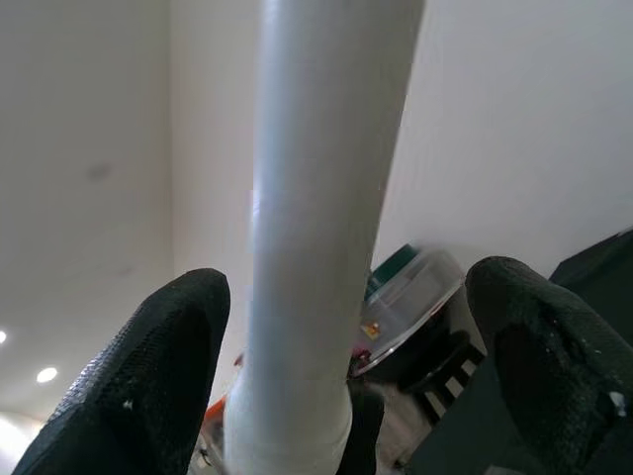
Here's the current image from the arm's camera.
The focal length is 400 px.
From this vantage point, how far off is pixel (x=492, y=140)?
The depth is 32.6 inches.

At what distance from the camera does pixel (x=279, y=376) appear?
Looks like 3.6 inches.

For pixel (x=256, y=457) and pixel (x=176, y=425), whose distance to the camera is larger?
Pixel (x=256, y=457).

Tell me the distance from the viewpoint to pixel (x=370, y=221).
The camera is 3.1 inches from pixel (x=370, y=221).

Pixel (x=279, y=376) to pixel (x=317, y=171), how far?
~1.9 inches

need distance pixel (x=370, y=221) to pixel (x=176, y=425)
About 2.0 inches, straight-line.

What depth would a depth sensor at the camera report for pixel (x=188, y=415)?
2.9 inches or so.

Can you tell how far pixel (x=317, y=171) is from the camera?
2.8 inches from the camera.

